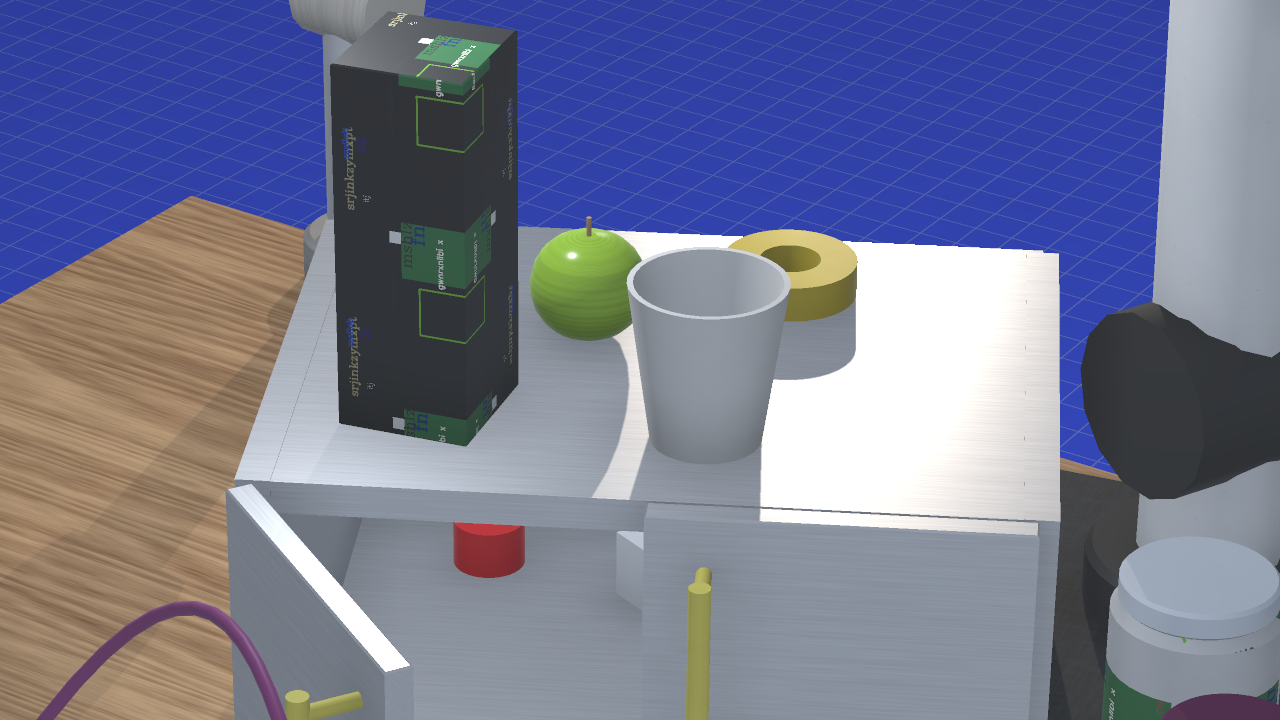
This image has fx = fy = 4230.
Could you estimate how far the point at (x=378, y=682) is from the camera?

1.88 metres.

Give the depth of the box located at (x=426, y=226) relative to the camera.

2.01 metres.

The cylinder located at (x=488, y=549): less than 5 metres from camera?

Yes.

ok so the point at (x=203, y=462) and the point at (x=1162, y=588), which one is further away from the camera in this shot

The point at (x=203, y=462).

